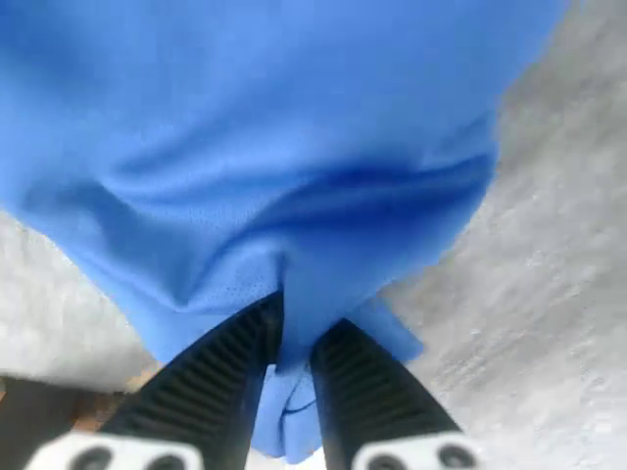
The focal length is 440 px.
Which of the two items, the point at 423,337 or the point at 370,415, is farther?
the point at 423,337

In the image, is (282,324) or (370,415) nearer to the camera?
(370,415)

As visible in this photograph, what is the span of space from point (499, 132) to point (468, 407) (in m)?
0.158

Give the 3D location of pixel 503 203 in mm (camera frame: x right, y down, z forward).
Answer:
(60, -11, 148)

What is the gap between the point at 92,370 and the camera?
24.0 cm

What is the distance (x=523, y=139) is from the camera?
0.132 meters

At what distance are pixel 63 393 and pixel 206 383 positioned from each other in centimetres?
20.3

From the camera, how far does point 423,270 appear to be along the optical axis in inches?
6.74

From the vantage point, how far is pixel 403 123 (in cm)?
12.1

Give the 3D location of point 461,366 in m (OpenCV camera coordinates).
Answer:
(0.066, 0.062, 0.210)

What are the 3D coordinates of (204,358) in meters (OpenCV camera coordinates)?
(-0.027, 0.028, 0.100)

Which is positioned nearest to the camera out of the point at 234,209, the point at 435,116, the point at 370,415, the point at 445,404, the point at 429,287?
the point at 370,415

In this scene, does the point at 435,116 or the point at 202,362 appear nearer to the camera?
the point at 202,362

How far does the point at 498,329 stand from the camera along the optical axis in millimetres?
190

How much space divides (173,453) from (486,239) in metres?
0.124

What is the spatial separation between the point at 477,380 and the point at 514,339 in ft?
0.114

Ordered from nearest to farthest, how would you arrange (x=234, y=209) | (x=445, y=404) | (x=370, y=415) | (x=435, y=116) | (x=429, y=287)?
(x=370, y=415) < (x=435, y=116) < (x=234, y=209) < (x=429, y=287) < (x=445, y=404)

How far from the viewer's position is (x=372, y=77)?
113mm

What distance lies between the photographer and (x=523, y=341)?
0.193 m

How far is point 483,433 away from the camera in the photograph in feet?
0.793

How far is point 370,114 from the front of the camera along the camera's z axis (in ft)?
0.391

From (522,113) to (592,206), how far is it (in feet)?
0.146

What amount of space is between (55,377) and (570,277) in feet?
0.855
